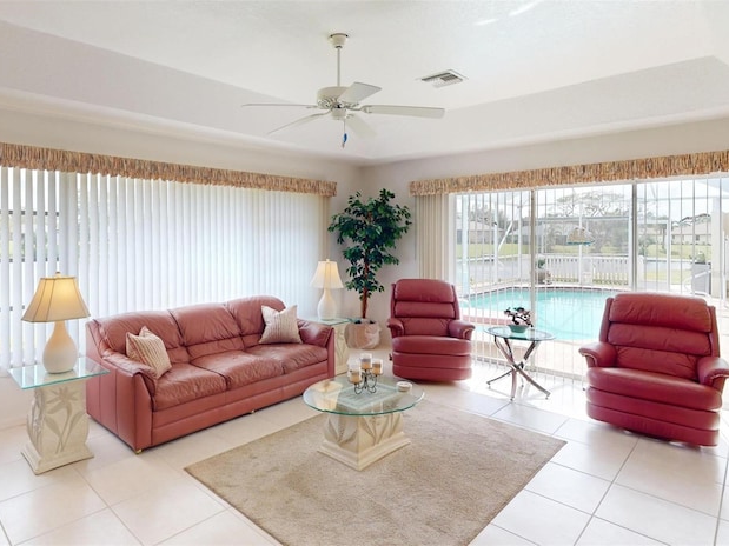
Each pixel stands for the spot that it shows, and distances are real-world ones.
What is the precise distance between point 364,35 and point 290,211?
3.16 meters

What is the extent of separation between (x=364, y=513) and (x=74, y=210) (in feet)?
11.6

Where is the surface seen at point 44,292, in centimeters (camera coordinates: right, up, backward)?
(-221, -13, -304)

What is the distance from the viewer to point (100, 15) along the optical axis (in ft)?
8.80

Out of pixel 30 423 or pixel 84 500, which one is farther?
pixel 30 423

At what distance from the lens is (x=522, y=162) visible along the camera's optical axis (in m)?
5.13

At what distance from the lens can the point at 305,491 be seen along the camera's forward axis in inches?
107

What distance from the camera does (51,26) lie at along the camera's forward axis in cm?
283

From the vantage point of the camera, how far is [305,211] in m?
6.01

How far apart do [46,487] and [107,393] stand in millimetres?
805

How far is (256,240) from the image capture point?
5420 mm

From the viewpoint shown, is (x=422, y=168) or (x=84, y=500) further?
(x=422, y=168)

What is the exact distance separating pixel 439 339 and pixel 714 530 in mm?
2677

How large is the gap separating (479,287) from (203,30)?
13.9 feet

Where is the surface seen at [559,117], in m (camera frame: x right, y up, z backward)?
(1.92, 1.54, -4.32)

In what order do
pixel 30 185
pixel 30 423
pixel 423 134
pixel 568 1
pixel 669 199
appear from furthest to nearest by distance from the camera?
pixel 423 134, pixel 669 199, pixel 30 185, pixel 30 423, pixel 568 1

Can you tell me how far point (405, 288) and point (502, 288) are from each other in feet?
4.09

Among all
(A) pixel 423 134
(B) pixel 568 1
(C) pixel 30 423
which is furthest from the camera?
(A) pixel 423 134

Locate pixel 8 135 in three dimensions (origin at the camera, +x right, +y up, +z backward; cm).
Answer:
(-287, 111, -355)

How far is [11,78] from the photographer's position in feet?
10.4

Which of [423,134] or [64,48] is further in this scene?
[423,134]

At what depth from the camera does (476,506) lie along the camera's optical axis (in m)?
2.56

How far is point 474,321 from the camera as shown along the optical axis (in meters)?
5.82
